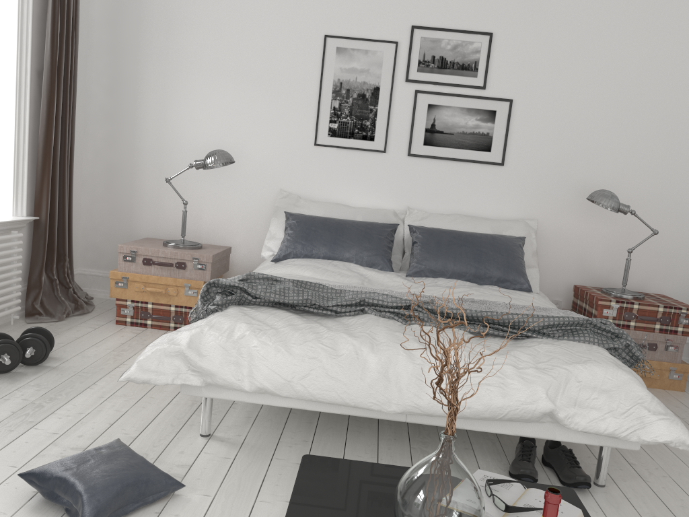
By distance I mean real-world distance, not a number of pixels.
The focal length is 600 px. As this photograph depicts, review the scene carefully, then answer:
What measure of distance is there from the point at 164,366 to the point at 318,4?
3127 millimetres

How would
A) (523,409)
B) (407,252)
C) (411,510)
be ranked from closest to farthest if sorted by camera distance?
(411,510) < (523,409) < (407,252)

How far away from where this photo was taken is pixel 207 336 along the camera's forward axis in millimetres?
2411

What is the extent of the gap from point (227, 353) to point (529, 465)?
51.3 inches

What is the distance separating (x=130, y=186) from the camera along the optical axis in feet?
15.3

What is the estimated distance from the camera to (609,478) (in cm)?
255

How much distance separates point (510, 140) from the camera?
175 inches

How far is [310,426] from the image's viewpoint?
109 inches

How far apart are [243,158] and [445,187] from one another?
1563 millimetres

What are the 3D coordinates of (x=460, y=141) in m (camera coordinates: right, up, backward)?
(0.87, 0.87, -4.46)

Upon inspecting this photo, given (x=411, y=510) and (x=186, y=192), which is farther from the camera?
(x=186, y=192)

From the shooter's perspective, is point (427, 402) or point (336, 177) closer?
point (427, 402)

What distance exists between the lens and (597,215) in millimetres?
4476

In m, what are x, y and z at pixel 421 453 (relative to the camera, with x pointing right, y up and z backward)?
(0.34, -0.85, -2.61)

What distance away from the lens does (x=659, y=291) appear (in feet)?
14.8

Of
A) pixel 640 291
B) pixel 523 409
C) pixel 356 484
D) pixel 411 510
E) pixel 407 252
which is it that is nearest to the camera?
pixel 411 510

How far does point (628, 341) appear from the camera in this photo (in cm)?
264

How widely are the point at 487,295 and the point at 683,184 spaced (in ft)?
6.93

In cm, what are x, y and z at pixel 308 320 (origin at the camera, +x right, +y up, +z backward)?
(-16, -28, -266)

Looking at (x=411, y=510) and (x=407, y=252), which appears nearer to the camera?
(x=411, y=510)

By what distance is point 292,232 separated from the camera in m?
4.04

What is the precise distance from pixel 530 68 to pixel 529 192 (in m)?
0.91

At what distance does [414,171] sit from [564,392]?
252 cm
